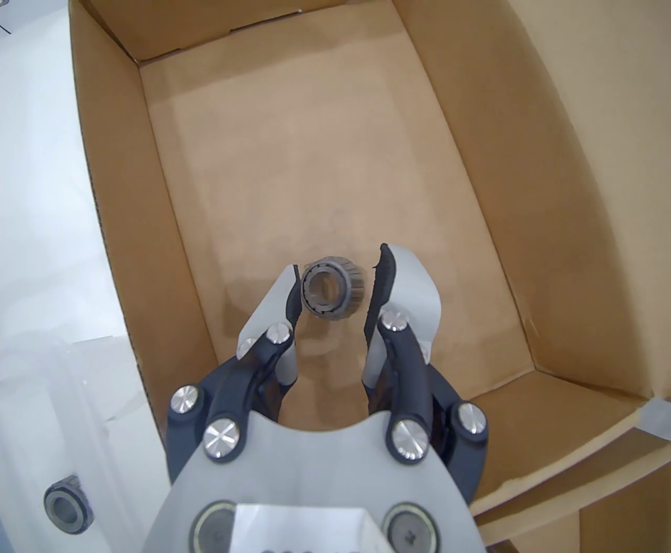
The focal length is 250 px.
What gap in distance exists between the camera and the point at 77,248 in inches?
6.58

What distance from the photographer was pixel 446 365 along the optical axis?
0.159m

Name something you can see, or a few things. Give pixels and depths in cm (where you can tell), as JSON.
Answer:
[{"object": "bearing", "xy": [332, 289], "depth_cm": 13.0}, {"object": "white sticker", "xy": [301, 528], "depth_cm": 4.2}, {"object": "clear tray", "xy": [63, 378]}]

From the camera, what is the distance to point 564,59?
105mm

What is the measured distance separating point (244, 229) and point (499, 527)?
0.650 feet

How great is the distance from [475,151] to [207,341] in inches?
8.11

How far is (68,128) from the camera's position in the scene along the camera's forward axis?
17.2 cm

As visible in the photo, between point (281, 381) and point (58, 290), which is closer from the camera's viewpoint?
point (281, 381)

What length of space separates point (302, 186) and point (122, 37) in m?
0.153

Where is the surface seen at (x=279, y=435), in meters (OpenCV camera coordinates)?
(-0.012, 0.040, 0.058)

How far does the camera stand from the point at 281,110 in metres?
0.168

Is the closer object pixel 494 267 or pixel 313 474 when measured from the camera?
pixel 313 474

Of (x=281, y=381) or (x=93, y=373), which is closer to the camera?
(x=281, y=381)

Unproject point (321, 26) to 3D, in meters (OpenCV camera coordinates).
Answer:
(-0.005, -0.173, 0.172)

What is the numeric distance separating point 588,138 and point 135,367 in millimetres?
220

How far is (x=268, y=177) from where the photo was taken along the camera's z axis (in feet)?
0.543

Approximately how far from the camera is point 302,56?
17.1 centimetres

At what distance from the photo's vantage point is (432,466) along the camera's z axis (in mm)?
52
